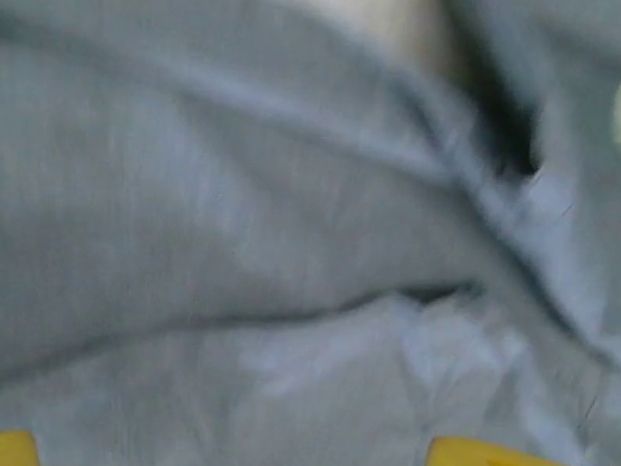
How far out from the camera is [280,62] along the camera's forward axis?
22.6cm

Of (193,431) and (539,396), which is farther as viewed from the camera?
(539,396)

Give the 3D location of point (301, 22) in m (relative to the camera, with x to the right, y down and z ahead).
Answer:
(-0.004, -0.078, 0.230)

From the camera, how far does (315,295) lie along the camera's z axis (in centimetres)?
25.2

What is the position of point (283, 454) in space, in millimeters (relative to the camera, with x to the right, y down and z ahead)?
(-12, 93, 255)

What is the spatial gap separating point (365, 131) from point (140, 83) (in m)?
0.10

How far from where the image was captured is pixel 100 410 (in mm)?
202

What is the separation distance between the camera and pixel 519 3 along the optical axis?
29.6cm

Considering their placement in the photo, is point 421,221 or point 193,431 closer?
point 193,431

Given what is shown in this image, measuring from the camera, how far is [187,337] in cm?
21.9

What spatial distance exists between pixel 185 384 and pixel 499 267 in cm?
17.4

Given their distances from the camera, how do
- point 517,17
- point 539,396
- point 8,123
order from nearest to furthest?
point 8,123
point 517,17
point 539,396

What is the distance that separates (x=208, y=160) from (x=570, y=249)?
16.8cm

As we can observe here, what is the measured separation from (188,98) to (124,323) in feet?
0.26

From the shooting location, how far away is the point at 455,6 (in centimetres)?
27.5

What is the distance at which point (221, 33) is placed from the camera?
8.28 inches

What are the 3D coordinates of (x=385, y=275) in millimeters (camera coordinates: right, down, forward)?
(32, 19, 274)

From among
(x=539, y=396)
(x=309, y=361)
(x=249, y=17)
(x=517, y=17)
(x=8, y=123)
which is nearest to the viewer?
(x=8, y=123)

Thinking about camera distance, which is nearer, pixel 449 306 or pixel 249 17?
pixel 249 17

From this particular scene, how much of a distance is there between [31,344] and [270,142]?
0.11 metres

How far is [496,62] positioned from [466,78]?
0.01 metres

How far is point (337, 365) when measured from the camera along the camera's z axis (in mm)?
265

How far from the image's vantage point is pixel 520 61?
28.2 cm
